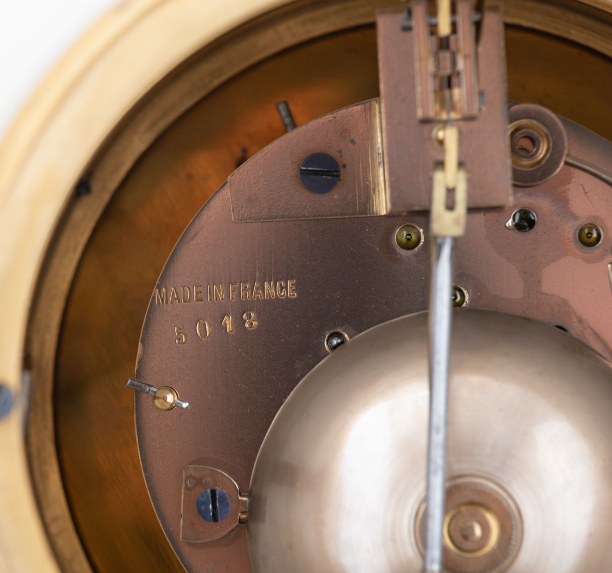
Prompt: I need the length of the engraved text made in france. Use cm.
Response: About 2.0 cm

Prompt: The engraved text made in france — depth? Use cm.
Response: About 12.9 cm

